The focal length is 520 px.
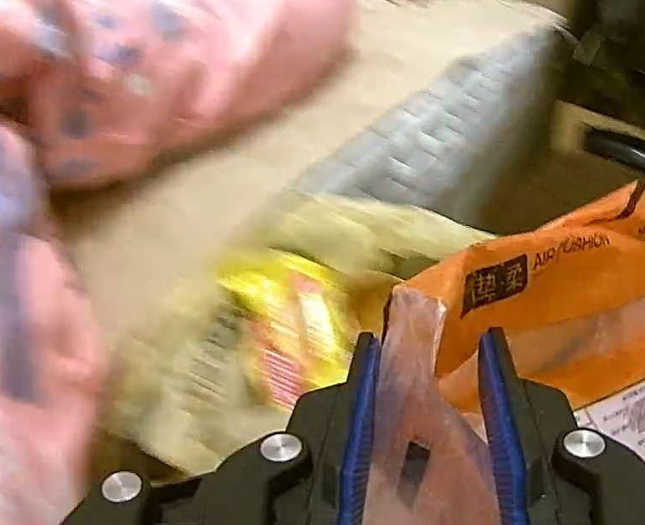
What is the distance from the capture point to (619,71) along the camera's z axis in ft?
3.651

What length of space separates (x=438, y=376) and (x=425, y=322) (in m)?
0.015

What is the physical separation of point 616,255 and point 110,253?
29.6 centimetres

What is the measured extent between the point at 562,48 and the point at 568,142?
1.309ft

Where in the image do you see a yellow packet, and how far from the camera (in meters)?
(296, 319), 0.306 meters

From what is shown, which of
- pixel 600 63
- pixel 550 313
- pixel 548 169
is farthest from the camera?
pixel 600 63

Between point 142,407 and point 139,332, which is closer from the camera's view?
point 142,407

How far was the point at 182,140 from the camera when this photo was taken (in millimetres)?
401

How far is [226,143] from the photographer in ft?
1.459

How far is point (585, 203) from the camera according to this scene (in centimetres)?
40.9

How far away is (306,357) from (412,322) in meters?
0.184

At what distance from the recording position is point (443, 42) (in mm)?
763

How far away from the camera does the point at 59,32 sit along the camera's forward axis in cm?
26.8

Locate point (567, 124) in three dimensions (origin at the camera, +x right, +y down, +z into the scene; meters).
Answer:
(0.542, -0.309, 1.049)

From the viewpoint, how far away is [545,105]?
4.196ft

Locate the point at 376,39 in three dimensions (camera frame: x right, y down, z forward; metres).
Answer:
(0.073, -0.338, 0.741)

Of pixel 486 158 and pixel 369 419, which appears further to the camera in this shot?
pixel 486 158

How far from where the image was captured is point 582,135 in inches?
38.98
